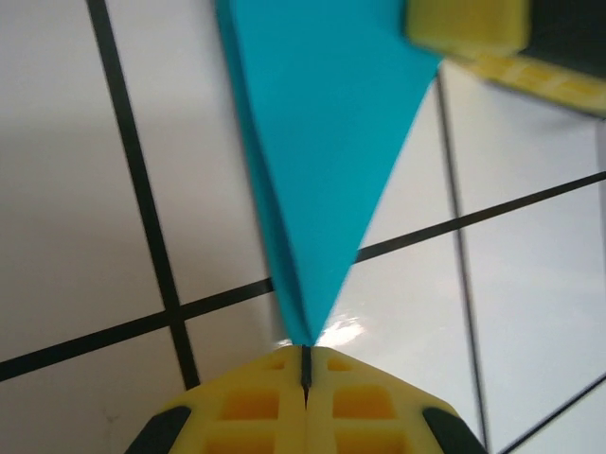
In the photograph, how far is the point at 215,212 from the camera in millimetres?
96

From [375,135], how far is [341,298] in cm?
5.1

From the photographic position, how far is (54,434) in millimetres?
82

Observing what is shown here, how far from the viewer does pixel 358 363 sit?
80mm

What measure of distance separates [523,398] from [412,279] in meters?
0.084

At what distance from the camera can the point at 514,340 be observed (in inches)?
6.00

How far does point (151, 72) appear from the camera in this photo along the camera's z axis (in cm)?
8.7

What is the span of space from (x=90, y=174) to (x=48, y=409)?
5.3cm

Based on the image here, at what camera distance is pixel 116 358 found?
0.087m

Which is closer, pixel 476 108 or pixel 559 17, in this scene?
pixel 559 17

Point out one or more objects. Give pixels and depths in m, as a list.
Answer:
- folded teal sheet [322, 143]: 0.107 m

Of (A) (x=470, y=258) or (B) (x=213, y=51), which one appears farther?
(A) (x=470, y=258)

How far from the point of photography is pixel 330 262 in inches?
4.32

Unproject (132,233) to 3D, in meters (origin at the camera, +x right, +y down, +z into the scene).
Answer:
(-0.040, 0.001, 0.087)

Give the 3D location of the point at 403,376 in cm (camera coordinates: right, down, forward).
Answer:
(3.5, 5.0, 12.7)

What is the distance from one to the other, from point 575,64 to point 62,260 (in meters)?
0.124

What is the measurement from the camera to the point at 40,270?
80mm

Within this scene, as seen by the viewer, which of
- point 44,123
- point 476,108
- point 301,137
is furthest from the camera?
point 476,108
